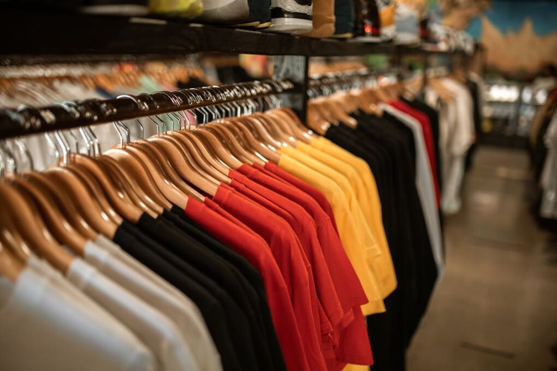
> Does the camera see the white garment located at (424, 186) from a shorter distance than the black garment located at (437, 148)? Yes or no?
Yes
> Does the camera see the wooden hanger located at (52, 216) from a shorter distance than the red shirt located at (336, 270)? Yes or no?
Yes
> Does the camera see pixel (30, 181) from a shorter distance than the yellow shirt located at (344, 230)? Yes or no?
Yes
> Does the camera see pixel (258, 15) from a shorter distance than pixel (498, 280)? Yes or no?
Yes
